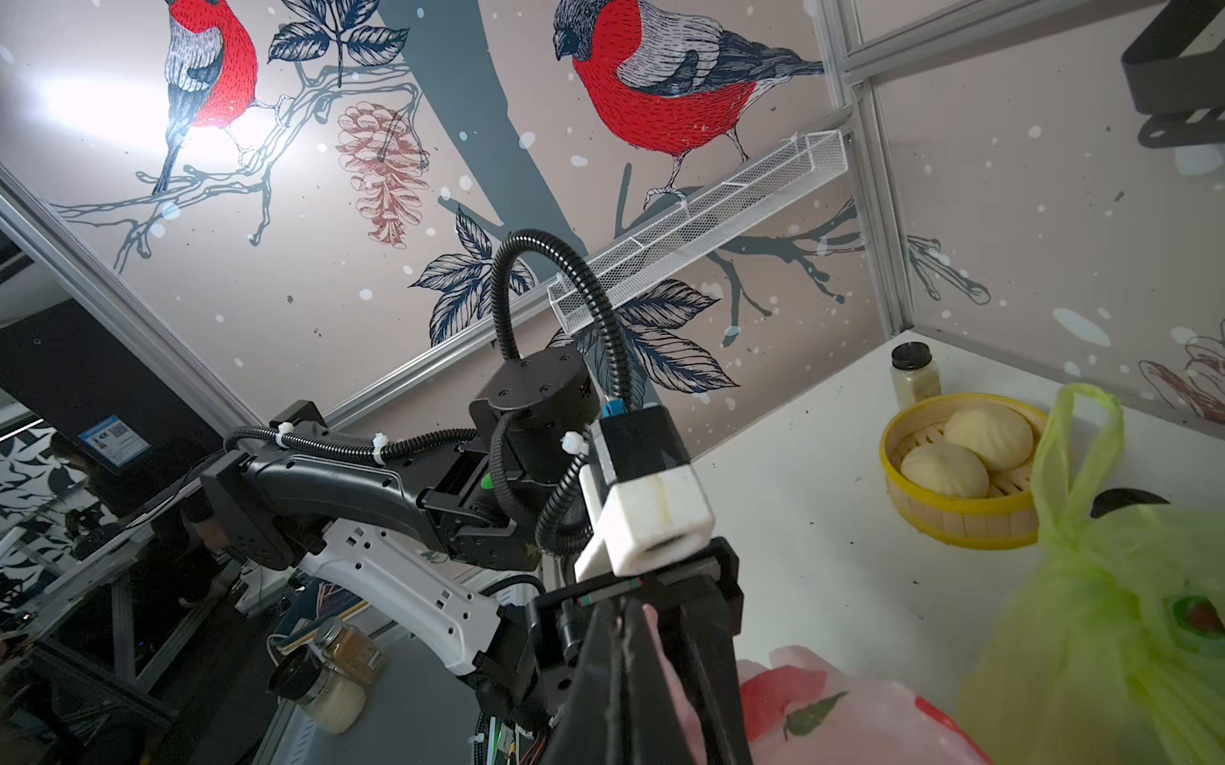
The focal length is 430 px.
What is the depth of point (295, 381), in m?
0.646
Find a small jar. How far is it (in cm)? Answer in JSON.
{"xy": [916, 373], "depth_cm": 54.9}
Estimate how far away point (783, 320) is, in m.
0.780
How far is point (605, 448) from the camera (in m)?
0.148
